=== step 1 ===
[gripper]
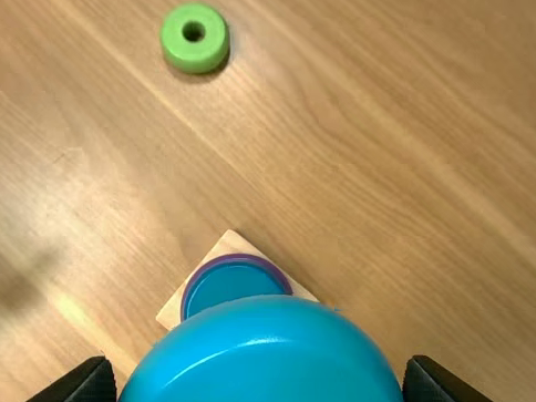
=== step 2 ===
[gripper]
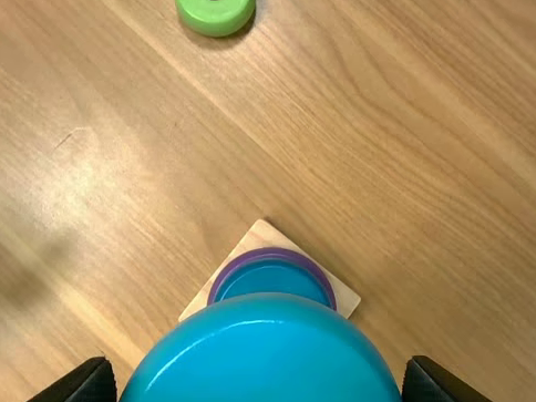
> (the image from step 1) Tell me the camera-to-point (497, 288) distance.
Roughly 336 millimetres from the viewpoint.
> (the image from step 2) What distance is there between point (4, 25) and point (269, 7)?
Roughly 182 millimetres in a straight line.
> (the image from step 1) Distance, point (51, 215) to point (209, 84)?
About 157 millimetres apart.
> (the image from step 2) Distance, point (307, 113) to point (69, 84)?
That's roughly 163 millimetres.
